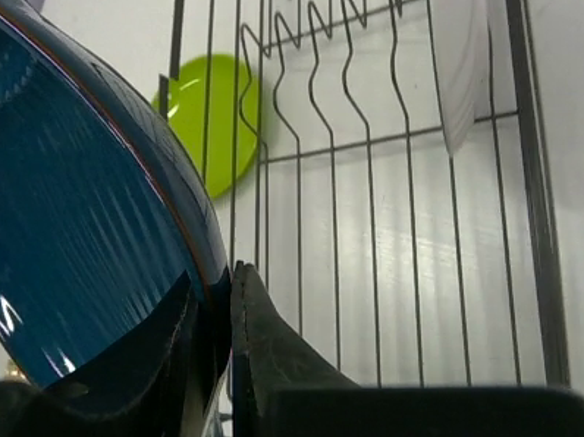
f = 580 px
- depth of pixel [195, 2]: 60.2 cm
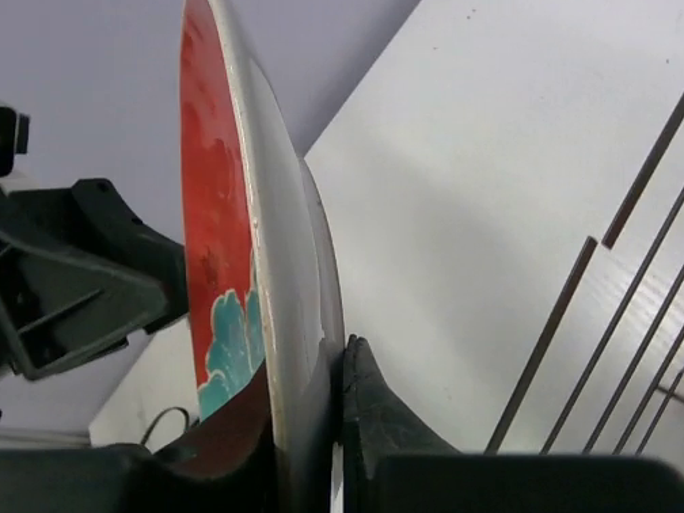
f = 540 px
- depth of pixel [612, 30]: 41.7 cm
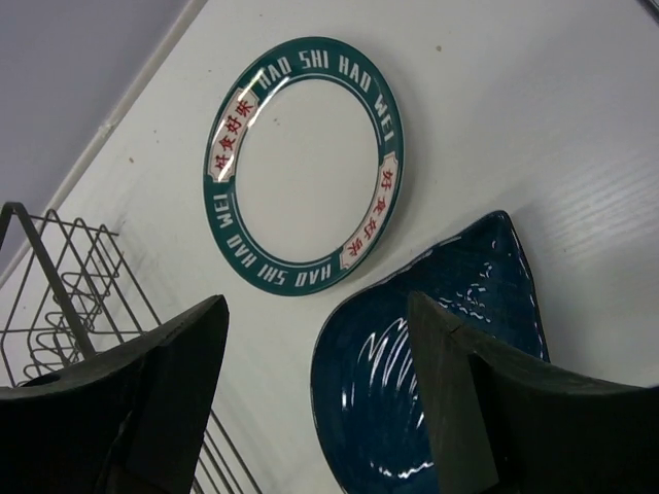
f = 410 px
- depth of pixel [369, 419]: 27.1 cm
